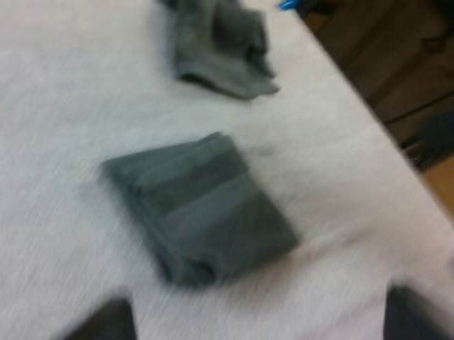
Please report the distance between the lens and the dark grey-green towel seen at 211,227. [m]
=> roughly 0.384 meters
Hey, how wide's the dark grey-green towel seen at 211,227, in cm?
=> roughly 11.9 centimeters
